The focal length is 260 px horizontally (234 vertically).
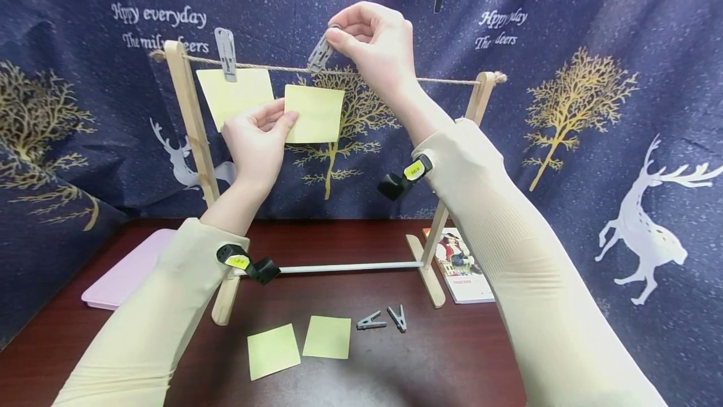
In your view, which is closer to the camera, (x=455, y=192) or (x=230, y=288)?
(x=455, y=192)

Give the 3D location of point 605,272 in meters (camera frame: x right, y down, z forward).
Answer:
(0.446, 0.140, 0.487)

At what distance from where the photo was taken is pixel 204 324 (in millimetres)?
472

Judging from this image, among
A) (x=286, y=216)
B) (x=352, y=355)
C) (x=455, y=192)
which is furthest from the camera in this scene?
(x=286, y=216)

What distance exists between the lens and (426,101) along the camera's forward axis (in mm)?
258

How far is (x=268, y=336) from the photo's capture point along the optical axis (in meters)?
0.463

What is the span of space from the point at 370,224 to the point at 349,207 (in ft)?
0.281

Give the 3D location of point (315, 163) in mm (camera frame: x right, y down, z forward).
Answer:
(-113, -107, 629)

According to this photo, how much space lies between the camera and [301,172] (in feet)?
2.090

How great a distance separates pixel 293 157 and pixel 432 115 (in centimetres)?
43.3

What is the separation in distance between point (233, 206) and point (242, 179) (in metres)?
0.033

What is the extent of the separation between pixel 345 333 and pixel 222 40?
0.511 meters

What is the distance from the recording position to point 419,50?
508mm

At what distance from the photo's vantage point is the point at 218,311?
481 mm

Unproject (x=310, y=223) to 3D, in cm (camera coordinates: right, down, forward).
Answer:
(-14.9, 6.1, 74.6)

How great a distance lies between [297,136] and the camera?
34.3 cm

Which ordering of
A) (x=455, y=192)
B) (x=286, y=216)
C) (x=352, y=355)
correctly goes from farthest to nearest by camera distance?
(x=286, y=216), (x=352, y=355), (x=455, y=192)

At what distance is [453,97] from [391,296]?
47.2 cm

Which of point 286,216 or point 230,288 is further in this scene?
point 286,216

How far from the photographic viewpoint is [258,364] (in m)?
0.425

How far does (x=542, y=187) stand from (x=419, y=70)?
494 millimetres

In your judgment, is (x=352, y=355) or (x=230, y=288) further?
(x=230, y=288)

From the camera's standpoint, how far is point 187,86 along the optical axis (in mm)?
304
